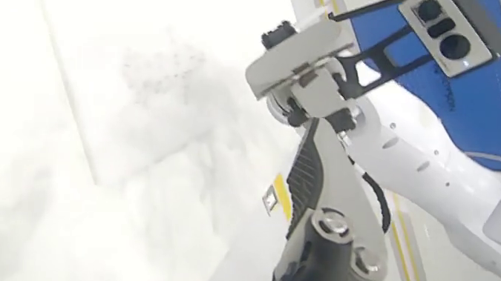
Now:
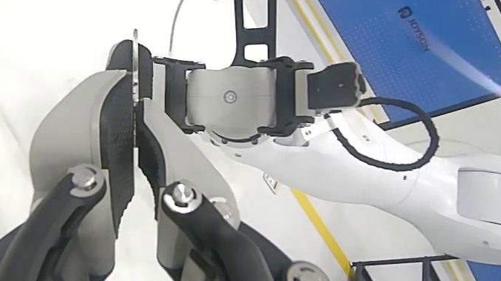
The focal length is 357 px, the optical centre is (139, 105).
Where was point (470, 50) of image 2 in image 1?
[494, 121]
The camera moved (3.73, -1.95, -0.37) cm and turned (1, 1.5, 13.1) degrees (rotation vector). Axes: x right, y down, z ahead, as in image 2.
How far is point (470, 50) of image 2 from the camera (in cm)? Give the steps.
In image 1: (494, 121)
Lens distortion: too large to triangulate
Depth by eye ≈ 253.4 cm
